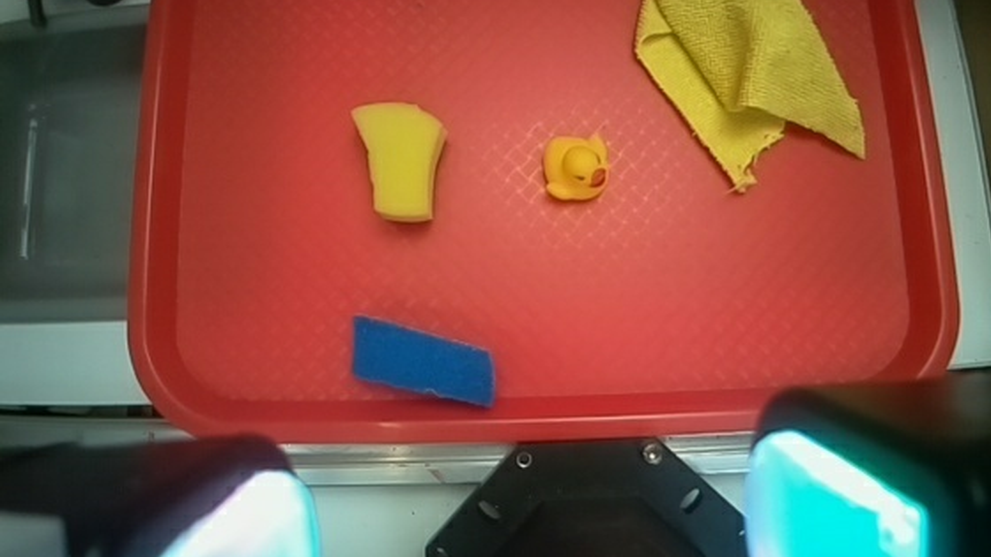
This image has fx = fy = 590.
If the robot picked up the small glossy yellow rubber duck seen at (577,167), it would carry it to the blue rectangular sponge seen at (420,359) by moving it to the left in the frame.
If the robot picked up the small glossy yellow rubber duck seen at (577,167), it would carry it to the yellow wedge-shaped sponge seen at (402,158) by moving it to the left in the frame.
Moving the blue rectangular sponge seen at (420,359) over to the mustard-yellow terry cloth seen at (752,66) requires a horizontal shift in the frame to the right.
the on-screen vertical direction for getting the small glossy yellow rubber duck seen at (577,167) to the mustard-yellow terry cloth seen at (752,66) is up
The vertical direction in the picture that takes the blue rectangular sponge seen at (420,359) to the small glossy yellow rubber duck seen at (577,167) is up.
